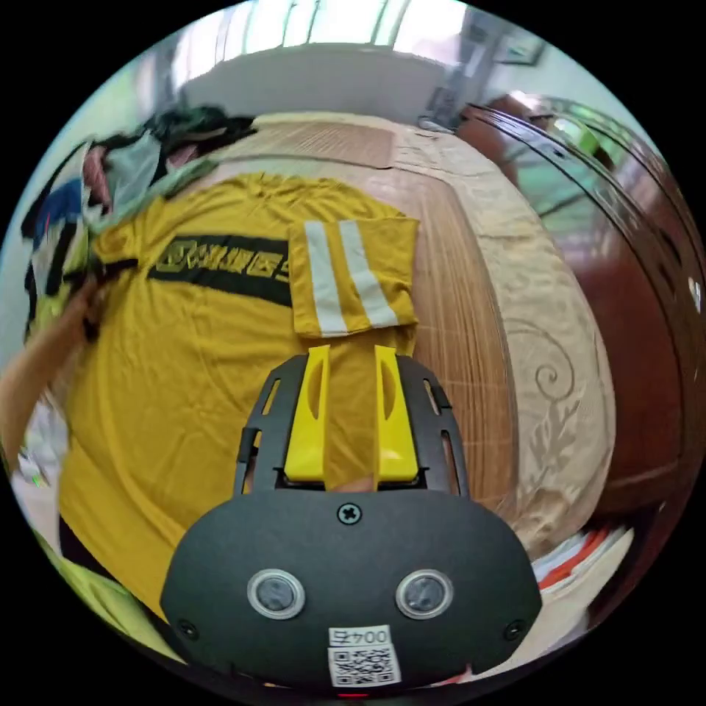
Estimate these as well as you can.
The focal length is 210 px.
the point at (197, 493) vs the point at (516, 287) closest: the point at (197, 493)
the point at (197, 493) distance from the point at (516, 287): 644mm
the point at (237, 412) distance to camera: 228mm
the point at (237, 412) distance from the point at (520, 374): 425mm
